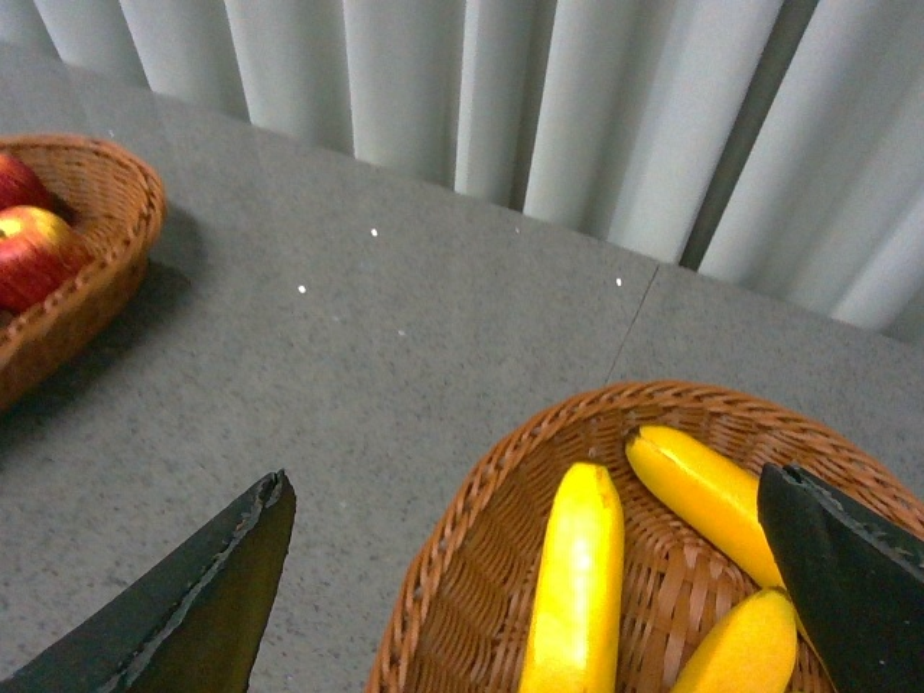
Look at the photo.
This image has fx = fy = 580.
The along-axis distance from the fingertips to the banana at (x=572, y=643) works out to 6.9 cm.
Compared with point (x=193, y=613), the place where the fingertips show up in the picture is higher.
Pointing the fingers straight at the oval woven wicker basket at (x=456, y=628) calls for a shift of 1.1 cm to the left and 17.0 cm down.
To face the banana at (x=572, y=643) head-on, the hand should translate 3.7 cm to the right and 15.3 cm down.
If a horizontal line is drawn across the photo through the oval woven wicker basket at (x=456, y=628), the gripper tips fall above it.
